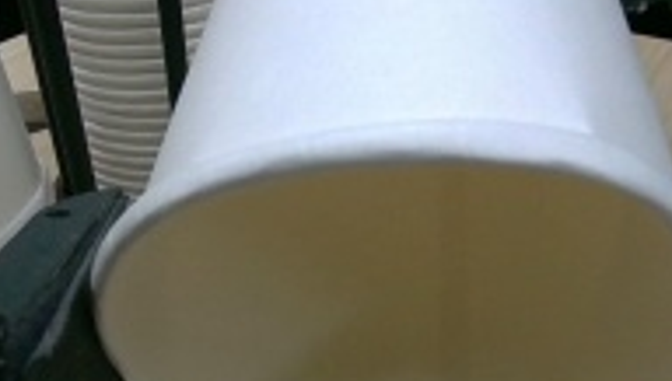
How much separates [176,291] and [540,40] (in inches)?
1.49

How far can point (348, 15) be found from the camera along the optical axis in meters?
0.063

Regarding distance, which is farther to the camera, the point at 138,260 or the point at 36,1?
the point at 36,1

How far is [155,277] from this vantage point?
67 millimetres

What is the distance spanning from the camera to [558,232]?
58mm

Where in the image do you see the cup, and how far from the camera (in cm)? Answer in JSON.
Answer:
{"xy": [432, 113], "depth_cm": 5.4}

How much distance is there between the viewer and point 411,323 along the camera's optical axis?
2.64 inches

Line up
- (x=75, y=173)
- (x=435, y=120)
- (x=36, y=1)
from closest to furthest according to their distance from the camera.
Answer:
(x=435, y=120) < (x=36, y=1) < (x=75, y=173)

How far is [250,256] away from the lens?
6.3 cm

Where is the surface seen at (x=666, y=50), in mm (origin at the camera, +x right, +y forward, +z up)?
(185, 428, 78)

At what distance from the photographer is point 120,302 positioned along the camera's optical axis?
70 millimetres

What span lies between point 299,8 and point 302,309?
2.7 cm

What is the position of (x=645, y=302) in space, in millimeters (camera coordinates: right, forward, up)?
(25, 63, -9)

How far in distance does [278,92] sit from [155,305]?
0.024m

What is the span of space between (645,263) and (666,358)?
1.3 cm

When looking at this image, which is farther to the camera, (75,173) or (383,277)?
(75,173)

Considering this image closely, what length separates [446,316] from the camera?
6.6 cm

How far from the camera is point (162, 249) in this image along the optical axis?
6.4cm
